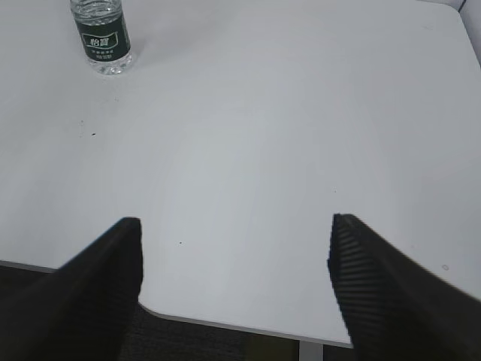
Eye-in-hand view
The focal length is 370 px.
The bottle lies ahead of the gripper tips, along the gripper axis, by 37.3 cm.
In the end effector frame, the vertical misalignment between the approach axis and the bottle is 5.1 cm up.
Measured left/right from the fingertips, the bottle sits 15.5 cm to the left.
